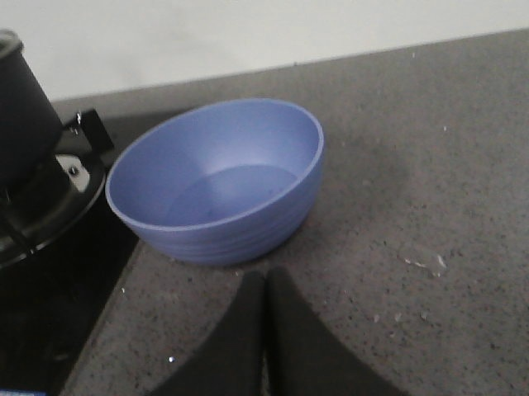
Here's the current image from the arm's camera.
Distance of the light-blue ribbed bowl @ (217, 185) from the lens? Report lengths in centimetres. Depth: 33.5 cm.
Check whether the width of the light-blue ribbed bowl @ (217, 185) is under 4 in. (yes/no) no
